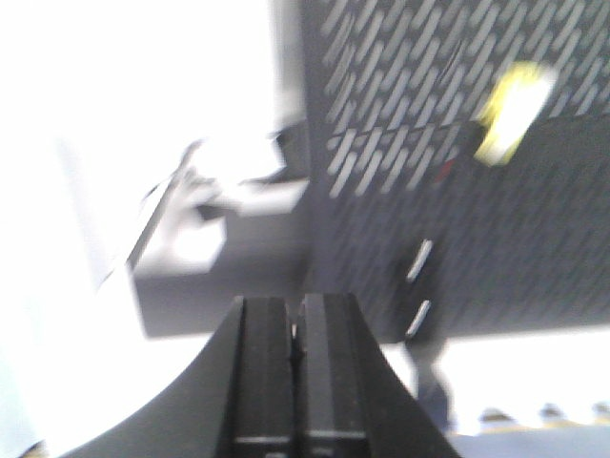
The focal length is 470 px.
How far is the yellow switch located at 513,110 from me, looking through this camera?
Depth: 0.279 metres.
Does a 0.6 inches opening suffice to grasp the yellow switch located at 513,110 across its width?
no
